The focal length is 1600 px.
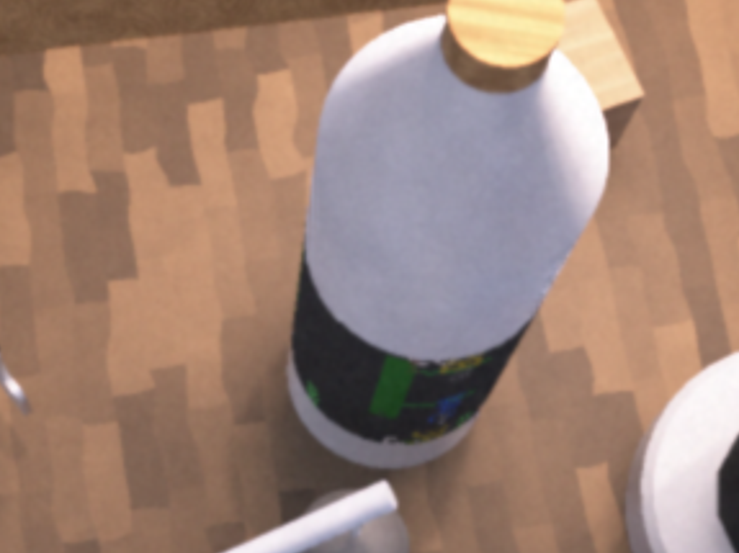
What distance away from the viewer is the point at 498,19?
41.6cm

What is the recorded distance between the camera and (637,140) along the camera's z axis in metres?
0.758

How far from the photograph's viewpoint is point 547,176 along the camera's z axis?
45.9 centimetres

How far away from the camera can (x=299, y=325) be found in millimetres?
614
